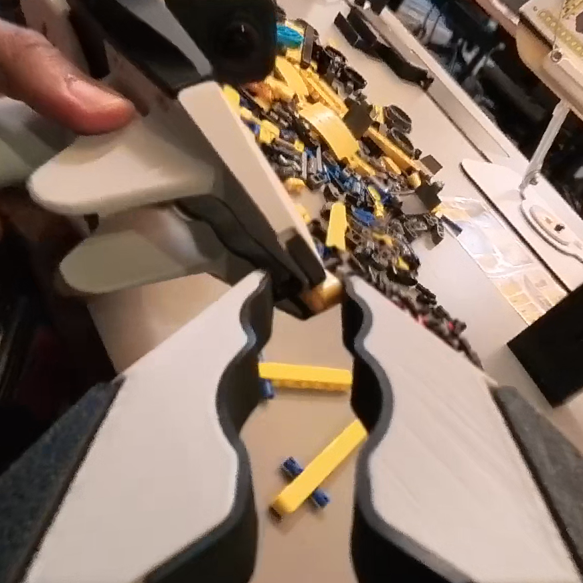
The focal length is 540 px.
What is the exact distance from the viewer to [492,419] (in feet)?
0.28

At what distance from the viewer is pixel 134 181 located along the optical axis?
149 millimetres

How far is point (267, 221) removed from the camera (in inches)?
5.63

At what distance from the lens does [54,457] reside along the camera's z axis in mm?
80

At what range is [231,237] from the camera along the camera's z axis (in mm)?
170

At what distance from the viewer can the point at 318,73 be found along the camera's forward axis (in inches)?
21.92

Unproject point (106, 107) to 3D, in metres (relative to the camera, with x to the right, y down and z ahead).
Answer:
(-0.051, -0.050, 0.157)

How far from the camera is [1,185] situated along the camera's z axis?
0.18m

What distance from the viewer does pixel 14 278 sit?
303 millimetres

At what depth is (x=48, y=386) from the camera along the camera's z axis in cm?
28.2
